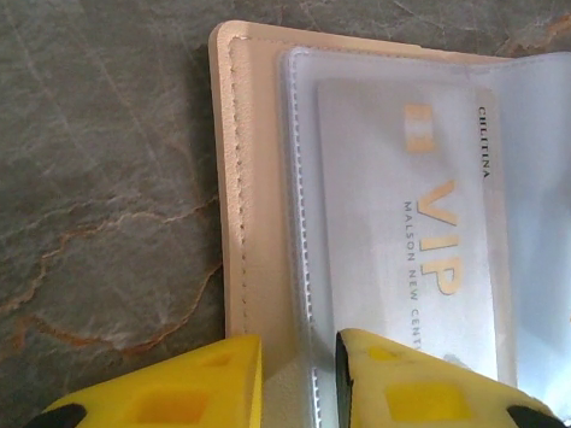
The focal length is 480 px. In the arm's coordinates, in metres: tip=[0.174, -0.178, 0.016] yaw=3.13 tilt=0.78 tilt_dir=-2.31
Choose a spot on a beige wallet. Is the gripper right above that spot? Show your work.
Beige wallet: pixel (245, 50)
Where the gripper would land: (295, 355)
Gap right in the picture ≈ -0.011 m
Gap up in the picture ≈ 0.061 m
Picture right, in the arm's axes = (cos(yaw), sin(yaw)) = (cos(3.13), sin(3.13)) = (-1.000, 0.012)
Picture up, in the arm's axes = (-sin(yaw), cos(yaw)) = (-0.012, -1.000)
Move = gap right × picture right + gap up × picture up = -0.011 × (-1.000, 0.012) + 0.061 × (-0.012, -1.000) = (0.010, -0.061) m
Goal = tip + move = (0.174, -0.178) + (0.010, -0.061) = (0.184, -0.239) m
Length of the move = √(0.010² + (-0.061)²) = 0.062 m
Lined up (within 0.02 m)? 0.062 ≥ 0.02, so no
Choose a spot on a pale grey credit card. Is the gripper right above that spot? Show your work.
Pale grey credit card: pixel (408, 166)
Where the gripper would land: (295, 355)
Gap right in the picture ≈ 0.028 m
Gap up in the picture ≈ 0.039 m
Picture right, in the arm's axes = (cos(yaw), sin(yaw)) = (cos(3.13), sin(3.13)) = (-1.000, 0.012)
Picture up, in the arm's axes = (-sin(yaw), cos(yaw)) = (-0.012, -1.000)
Move = gap right × picture right + gap up × picture up = 0.028 × (-1.000, 0.012) + 0.039 × (-0.012, -1.000) = (-0.028, -0.039) m
Goal = tip + move = (0.174, -0.178) + (-0.028, -0.039) = (0.146, -0.217) m
Length of the move = √((-0.028)² + (-0.039)²) = 0.048 m
Lined up (within 0.02 m)? 0.048 ≥ 0.02, so no
